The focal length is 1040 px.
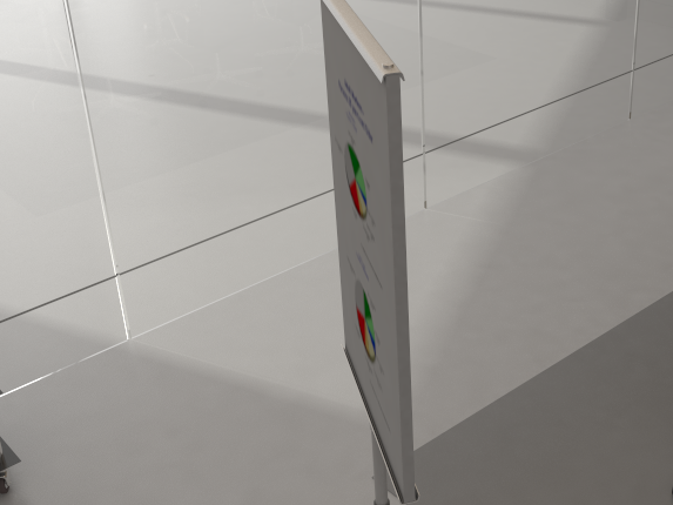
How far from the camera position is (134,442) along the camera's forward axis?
171 inches

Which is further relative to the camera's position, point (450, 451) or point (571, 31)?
point (571, 31)

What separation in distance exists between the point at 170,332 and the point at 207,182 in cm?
74

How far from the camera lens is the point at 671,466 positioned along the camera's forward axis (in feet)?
13.0

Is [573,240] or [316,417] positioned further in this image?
[573,240]

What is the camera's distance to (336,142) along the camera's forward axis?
2609mm

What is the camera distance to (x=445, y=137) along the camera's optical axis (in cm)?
585

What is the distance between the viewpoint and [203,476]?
4.13 m

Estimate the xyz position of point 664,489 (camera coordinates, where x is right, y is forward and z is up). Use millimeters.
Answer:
(1231, 3857, -890)

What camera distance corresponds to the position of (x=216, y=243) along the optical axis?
5.11m

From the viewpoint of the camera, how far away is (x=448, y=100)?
575 centimetres

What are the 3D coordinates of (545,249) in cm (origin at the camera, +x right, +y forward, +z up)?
(111, 547, 2)

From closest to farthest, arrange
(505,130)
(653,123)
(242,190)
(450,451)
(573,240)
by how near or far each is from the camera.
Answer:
(450,451), (242,190), (573,240), (505,130), (653,123)

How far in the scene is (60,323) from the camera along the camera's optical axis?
4732mm

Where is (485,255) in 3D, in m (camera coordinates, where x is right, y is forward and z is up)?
(0.79, 5.46, -0.02)

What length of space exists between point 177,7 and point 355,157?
2.40m

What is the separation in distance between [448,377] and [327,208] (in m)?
1.32

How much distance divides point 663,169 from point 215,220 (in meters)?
2.84

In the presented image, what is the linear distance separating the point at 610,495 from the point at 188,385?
1875mm

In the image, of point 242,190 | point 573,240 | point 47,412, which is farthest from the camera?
point 573,240

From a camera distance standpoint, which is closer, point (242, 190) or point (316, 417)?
point (316, 417)

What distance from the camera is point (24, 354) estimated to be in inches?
184

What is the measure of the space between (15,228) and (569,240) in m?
2.81
